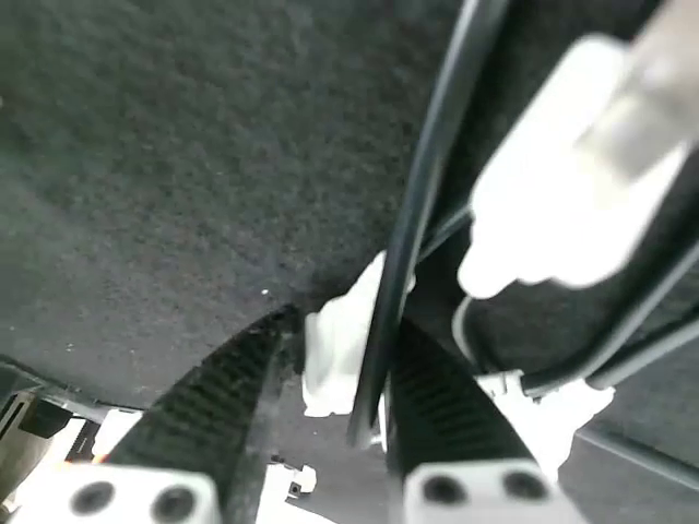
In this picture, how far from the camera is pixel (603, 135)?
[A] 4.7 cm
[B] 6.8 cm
[B]
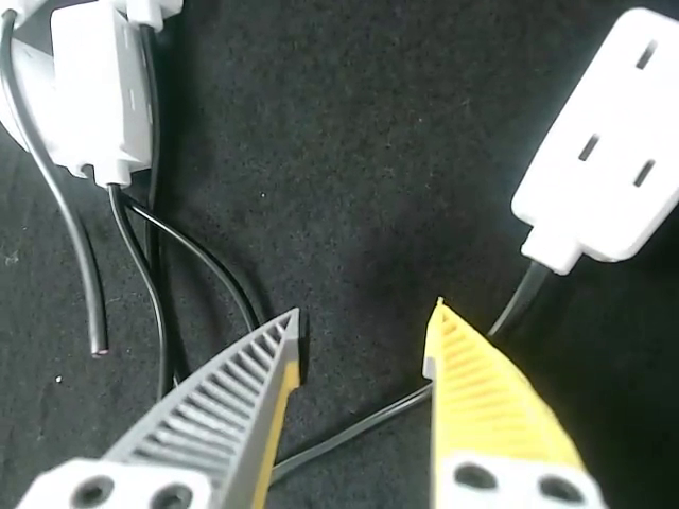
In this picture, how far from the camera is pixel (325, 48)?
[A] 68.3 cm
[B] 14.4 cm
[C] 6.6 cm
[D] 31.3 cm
[B]
